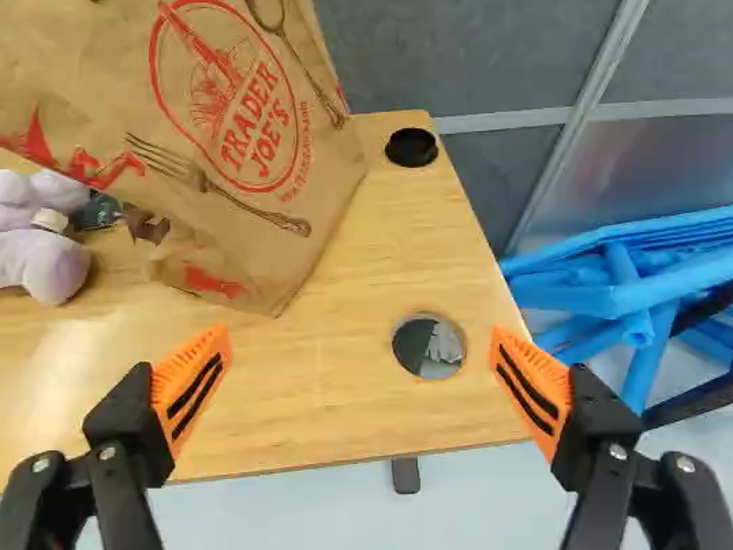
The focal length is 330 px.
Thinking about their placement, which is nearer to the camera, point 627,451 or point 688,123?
point 627,451

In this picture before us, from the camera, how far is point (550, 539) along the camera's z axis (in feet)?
2.590

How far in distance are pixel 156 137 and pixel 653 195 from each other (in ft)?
4.286

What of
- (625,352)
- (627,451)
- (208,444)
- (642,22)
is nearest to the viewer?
(627,451)

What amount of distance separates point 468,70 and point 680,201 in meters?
0.917

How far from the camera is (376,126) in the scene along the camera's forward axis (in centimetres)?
61.3

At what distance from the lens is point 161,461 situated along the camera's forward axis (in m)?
0.119

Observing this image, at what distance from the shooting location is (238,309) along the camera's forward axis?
36.7cm

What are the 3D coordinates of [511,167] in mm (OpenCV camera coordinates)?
(374, -281, 843)

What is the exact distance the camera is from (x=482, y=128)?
74.3 centimetres

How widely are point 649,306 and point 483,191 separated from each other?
455 mm

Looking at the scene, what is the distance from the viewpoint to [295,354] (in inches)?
13.45

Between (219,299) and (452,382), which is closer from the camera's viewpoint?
(452,382)

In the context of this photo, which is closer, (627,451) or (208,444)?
(627,451)

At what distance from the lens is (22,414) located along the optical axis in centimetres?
30.5

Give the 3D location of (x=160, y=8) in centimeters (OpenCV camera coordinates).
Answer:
(-16.8, -21.7, 25.1)

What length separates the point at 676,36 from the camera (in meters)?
0.664

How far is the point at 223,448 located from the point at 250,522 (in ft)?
2.286

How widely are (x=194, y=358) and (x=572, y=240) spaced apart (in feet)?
3.928

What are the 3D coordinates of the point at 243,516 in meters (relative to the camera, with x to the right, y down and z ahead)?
(-0.304, 0.595, 0.803)

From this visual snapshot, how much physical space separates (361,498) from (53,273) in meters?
0.815

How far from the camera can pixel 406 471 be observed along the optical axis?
2.764 ft

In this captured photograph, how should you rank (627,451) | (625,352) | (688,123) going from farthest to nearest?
(625,352), (688,123), (627,451)
